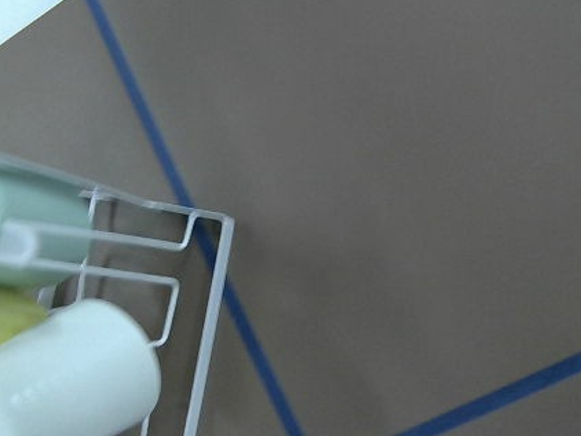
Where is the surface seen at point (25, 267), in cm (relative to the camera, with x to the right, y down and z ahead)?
(-13.1, 2.5, 31.6)

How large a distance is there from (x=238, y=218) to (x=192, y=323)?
7.7cm

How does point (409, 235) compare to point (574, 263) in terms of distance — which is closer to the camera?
point (574, 263)

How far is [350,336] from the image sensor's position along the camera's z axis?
1.278 feet

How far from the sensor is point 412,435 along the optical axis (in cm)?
37.0

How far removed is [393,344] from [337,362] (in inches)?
1.40

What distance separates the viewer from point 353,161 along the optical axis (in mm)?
405

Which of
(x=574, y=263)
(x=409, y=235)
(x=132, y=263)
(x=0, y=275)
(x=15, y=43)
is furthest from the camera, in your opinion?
(x=15, y=43)

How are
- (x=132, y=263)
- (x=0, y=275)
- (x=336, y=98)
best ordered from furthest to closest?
(x=132, y=263) > (x=336, y=98) > (x=0, y=275)

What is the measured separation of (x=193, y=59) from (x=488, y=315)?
0.26 m

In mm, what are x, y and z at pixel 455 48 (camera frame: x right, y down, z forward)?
(100, -103, 396)

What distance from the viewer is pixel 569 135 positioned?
0.37 metres

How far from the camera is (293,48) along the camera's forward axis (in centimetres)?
42.9

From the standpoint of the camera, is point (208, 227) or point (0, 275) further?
point (208, 227)

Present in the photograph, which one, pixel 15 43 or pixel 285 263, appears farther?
pixel 15 43

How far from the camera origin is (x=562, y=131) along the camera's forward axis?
0.37 m

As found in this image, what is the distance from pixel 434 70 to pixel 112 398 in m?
0.27

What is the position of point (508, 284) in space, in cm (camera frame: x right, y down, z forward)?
(12.5, 3.8, 36.6)

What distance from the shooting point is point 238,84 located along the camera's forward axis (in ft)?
1.44

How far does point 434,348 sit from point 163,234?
0.19m

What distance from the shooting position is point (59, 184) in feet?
1.13

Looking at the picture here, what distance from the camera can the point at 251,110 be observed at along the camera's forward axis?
432 mm

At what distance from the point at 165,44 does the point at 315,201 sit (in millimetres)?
163
